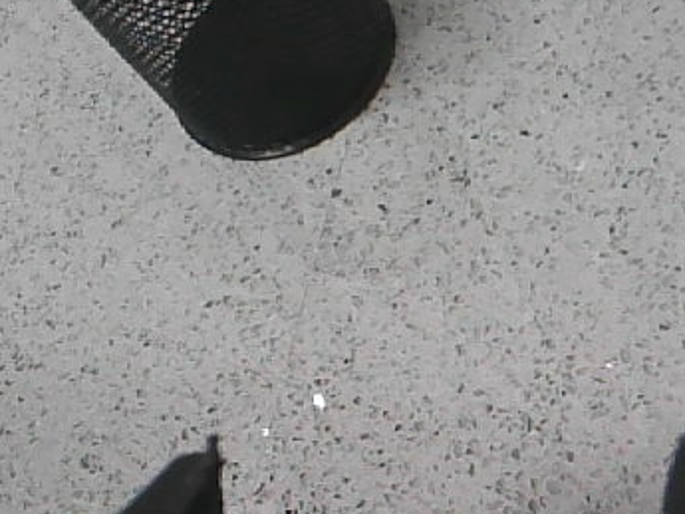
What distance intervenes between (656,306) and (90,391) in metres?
0.173

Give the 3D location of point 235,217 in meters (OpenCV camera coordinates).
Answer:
(-0.034, -0.013, 0.320)

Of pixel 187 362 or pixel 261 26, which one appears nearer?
pixel 261 26

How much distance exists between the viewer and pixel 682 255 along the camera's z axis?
0.849 ft

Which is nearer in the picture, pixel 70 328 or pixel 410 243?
pixel 410 243

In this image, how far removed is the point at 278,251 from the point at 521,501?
0.363 feet

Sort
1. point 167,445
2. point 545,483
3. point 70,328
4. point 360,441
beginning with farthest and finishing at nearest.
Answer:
point 70,328 → point 167,445 → point 360,441 → point 545,483

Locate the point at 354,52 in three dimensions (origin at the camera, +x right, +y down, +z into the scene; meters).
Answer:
(0.004, -0.064, 0.307)

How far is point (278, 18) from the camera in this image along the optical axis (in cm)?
27.7

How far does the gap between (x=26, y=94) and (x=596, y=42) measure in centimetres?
21.3

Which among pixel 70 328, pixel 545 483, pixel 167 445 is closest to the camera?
pixel 545 483

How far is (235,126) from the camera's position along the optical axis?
1.030 ft

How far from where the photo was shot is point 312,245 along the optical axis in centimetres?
30.4

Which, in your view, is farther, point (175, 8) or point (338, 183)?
point (338, 183)

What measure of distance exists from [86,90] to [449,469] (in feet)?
0.668

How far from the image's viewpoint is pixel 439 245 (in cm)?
28.8

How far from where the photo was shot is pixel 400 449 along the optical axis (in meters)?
0.265

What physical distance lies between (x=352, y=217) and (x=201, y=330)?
58 millimetres

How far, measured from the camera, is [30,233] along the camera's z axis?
349 millimetres

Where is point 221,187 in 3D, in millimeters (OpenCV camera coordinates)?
(-40, -23, 328)

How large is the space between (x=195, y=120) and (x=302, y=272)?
0.204ft

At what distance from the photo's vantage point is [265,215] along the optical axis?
0.316m

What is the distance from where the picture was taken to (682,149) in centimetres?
27.2
